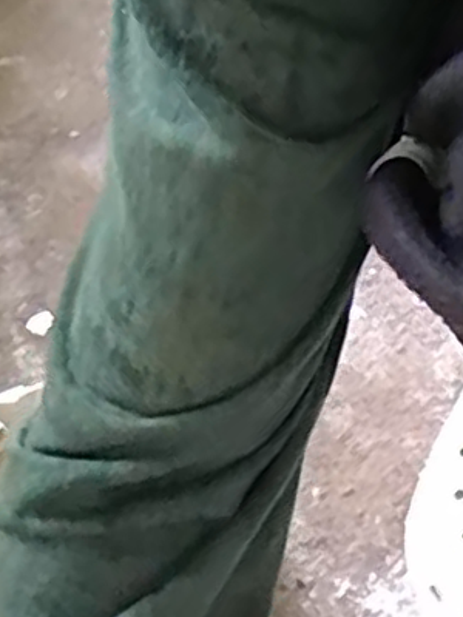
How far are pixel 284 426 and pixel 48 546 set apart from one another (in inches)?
3.23

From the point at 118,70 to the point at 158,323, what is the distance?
0.072 meters

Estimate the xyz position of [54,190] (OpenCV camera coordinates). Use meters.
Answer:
(-0.156, -0.106, 0.803)

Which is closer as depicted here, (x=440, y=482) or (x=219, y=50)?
(x=219, y=50)

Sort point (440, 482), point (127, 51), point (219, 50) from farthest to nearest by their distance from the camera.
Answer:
1. point (440, 482)
2. point (127, 51)
3. point (219, 50)

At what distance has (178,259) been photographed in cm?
24.6

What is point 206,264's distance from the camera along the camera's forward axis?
9.56 inches

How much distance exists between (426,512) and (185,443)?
29.1 centimetres

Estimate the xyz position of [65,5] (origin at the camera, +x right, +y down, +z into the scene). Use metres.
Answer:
(-0.191, -0.349, 1.017)

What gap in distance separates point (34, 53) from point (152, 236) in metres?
0.779

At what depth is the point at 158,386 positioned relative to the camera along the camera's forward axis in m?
0.270

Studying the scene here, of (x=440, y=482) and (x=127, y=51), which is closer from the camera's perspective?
(x=127, y=51)

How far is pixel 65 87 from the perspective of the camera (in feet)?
3.006

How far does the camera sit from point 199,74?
0.220 meters

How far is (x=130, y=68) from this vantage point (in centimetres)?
24.7

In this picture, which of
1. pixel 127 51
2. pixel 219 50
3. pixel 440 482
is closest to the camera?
pixel 219 50

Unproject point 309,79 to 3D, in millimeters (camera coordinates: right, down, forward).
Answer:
(20, -58, 221)

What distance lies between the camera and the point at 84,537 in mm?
293

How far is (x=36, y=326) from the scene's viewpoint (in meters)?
0.698

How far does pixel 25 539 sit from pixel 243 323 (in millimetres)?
104

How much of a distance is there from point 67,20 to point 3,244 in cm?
35.0

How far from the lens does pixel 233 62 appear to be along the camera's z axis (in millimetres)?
220
